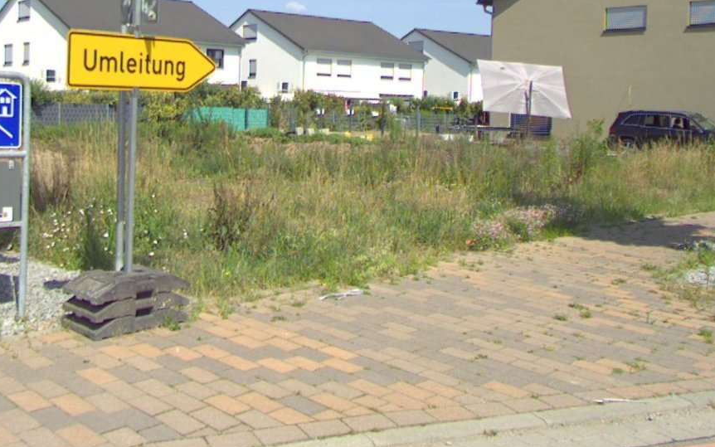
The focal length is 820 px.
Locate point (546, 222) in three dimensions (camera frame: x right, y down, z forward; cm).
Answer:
(217, -4, 1048)

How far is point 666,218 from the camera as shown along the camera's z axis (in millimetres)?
12389

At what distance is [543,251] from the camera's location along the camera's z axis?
9134mm

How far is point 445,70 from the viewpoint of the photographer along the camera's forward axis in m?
77.0

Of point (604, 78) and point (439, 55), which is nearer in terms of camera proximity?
point (604, 78)

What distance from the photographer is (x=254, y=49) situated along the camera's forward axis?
65125mm

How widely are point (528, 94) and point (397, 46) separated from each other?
37680mm

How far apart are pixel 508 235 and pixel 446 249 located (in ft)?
3.31

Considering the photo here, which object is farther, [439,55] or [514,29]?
[439,55]

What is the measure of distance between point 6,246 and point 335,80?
57139 mm

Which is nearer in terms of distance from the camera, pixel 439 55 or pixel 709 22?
pixel 709 22

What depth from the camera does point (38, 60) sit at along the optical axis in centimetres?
4948

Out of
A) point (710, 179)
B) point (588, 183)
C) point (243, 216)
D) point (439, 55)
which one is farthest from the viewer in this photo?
point (439, 55)

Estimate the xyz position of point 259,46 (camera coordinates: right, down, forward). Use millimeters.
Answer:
(-7748, -13508, 64629)

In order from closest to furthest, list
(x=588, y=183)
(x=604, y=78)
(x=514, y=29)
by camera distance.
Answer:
1. (x=588, y=183)
2. (x=604, y=78)
3. (x=514, y=29)

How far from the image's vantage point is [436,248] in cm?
873

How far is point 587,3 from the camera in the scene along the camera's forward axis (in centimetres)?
3329

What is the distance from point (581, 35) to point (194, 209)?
2829 cm

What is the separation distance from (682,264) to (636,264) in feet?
1.65

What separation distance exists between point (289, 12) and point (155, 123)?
111 ft

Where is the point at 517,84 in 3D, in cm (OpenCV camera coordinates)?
(591, -513, 3262)

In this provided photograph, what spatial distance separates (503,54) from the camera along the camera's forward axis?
36.0 metres

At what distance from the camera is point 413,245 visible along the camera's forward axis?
850 cm
